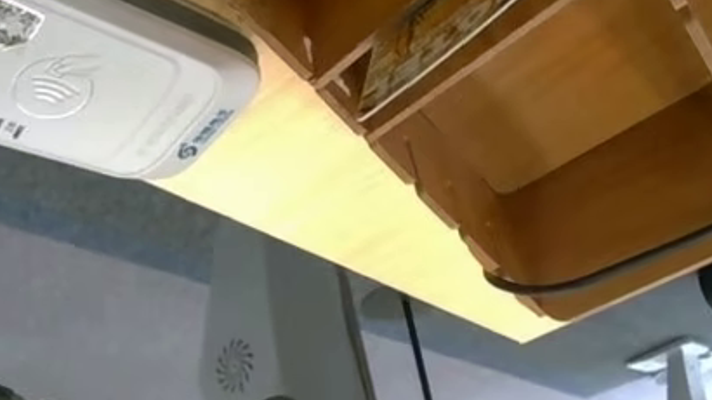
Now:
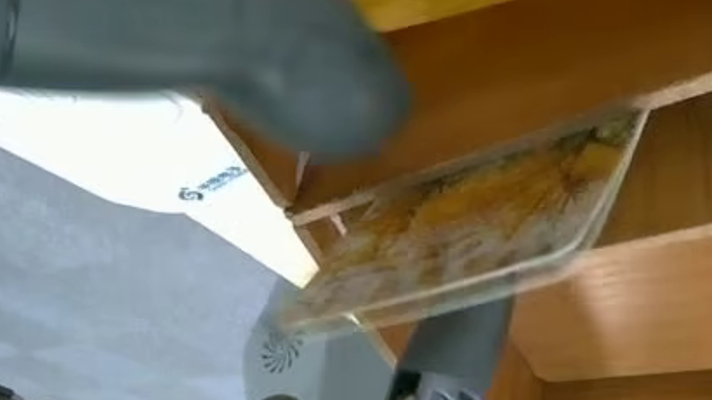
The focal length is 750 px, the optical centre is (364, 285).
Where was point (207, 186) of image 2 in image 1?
[200, 138]
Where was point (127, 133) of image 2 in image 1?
[135, 101]
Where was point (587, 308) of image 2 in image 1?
[518, 120]
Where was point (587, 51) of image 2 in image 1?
out of view
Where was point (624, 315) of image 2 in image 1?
[545, 116]
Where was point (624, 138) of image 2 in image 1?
out of view
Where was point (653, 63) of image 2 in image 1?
out of view
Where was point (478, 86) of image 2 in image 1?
out of view
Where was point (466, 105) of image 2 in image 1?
out of view
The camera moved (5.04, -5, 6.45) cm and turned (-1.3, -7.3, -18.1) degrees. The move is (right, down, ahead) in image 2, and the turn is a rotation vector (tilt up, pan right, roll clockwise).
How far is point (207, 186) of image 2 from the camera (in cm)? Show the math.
Match in image 1: (200, 138)
Lens distortion: small
Corrected for the turn = (200, 138) rotated by (1.3, 7.3, 18.1) degrees = (351, 94)
Parallax in x = 351 - 207 = 144 px
Pixels from centre = 351 - 364 = -13 px
Depth = (focal length × move right - pixels from centre × move ahead) / parallax = (750 × 5.04 - (-13) × 6.45) / 144 = (3780 - (-83.85)) / 144 = 3863.85 / 144 = 26.8 cm
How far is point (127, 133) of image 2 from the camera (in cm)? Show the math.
Match in image 1: (135, 101)
Lens distortion: small
Corrected for the turn = (135, 101) rotated by (1.3, 7.3, 18.1) degrees = (302, 42)
Parallax in x = 302 - 127 = 175 px
Pixels from centre = 302 - 364 = -62 px
Depth = (focal length × move right - pixels from centre × move ahead) / parallax = (750 × 5.04 - (-62) × 6.45) / 175 = (3780 - (-399.9)) / 175 = 4179.9 / 175 = 23.9 cm
